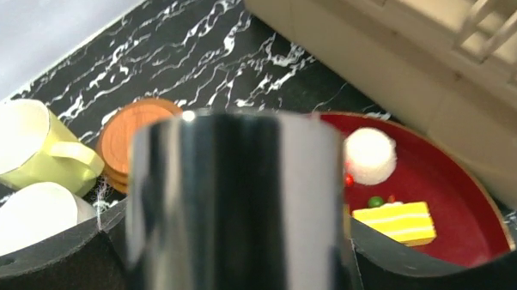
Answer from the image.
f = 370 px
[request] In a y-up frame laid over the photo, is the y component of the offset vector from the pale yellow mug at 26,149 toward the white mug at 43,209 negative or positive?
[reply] negative
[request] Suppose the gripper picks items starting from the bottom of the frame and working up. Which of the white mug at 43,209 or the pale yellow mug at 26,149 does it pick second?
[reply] the pale yellow mug
